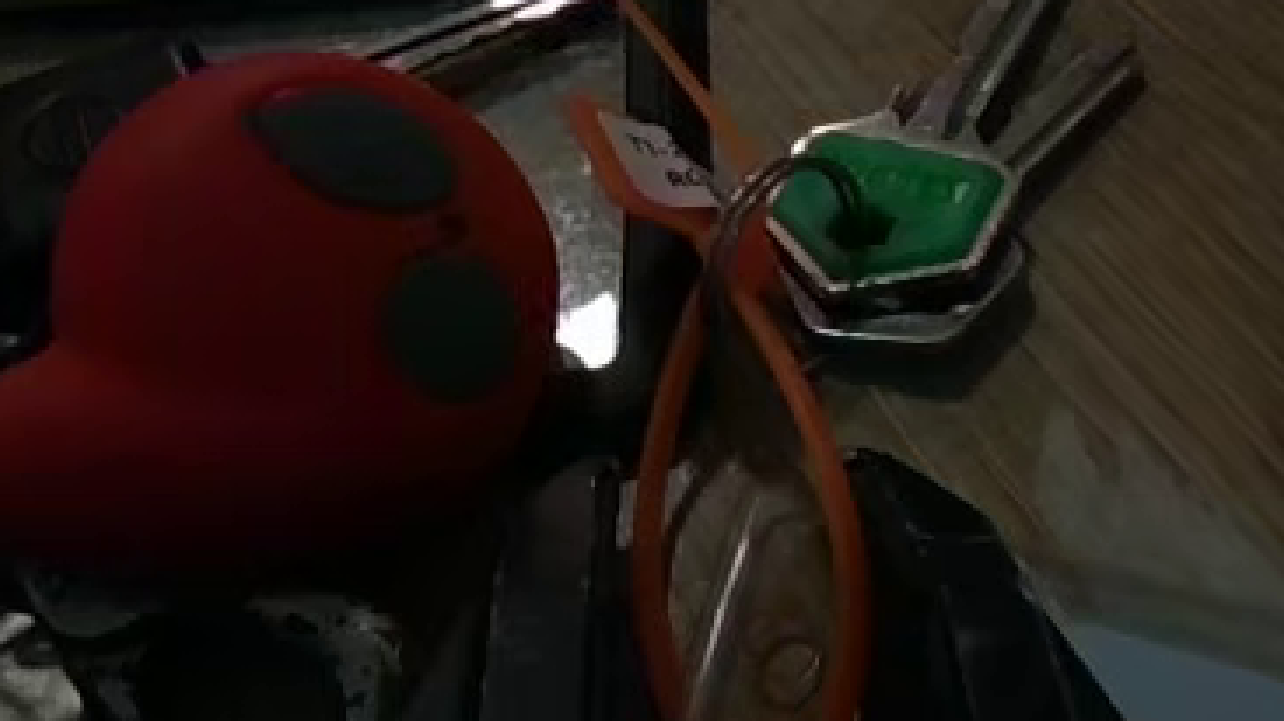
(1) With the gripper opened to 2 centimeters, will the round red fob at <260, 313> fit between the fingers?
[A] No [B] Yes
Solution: A
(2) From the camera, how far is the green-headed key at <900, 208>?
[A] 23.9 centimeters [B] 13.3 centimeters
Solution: B
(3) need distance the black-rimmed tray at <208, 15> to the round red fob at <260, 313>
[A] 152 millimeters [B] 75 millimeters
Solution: B
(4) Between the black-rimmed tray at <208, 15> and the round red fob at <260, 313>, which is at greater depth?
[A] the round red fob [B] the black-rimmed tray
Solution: B
